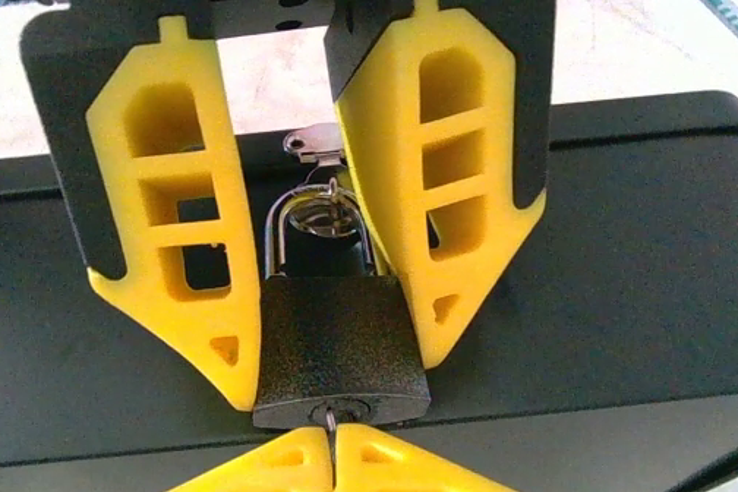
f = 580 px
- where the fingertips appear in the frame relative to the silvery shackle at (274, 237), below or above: below
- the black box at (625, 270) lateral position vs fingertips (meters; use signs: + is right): 0.07
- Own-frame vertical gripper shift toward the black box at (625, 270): up
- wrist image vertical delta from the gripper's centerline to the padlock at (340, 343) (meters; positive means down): -0.01
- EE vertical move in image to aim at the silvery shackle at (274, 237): up
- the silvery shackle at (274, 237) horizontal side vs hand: left
